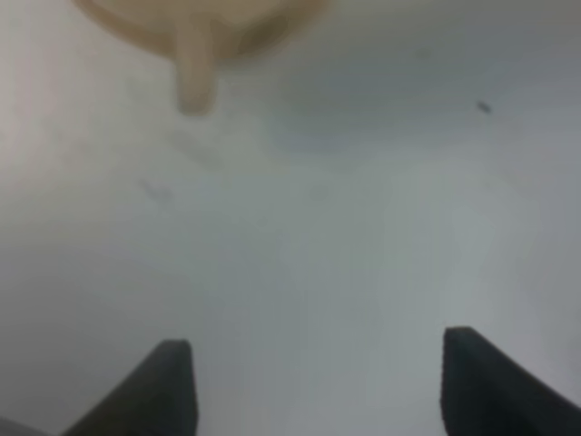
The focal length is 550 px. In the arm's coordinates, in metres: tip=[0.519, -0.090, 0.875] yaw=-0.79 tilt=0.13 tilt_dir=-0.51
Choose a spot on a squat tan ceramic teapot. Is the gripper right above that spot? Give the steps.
Squat tan ceramic teapot: pixel (198, 32)
Where the gripper would land: (254, 190)
Error right in the picture: about -0.021 m
Error up in the picture: about 0.061 m
Picture right, in the arm's axes = (cos(yaw), sin(yaw)) = (cos(-0.79), sin(-0.79)) = (0.704, -0.710)
Picture up, in the arm's axes = (-sin(yaw), cos(yaw)) = (0.710, 0.704)
Move = error right * picture right + error up * picture up = -0.021 * (0.704, -0.710) + 0.061 * (0.710, 0.704) = (0.029, 0.058) m
Goal = tip + move = (0.519, -0.090) + (0.029, 0.058) = (0.548, -0.032) m
Length of the move = sqrt(0.029^2 + 0.058^2) = 0.065 m
Lined up (within 0.02 m)? 0.065 >= 0.02, so no
